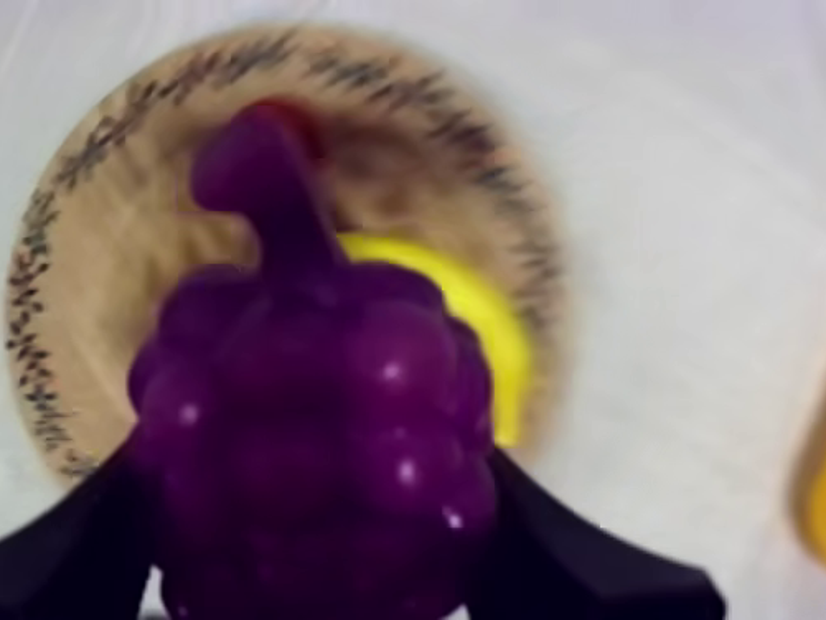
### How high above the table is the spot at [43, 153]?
0.0 centimeters

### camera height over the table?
32.7 centimeters

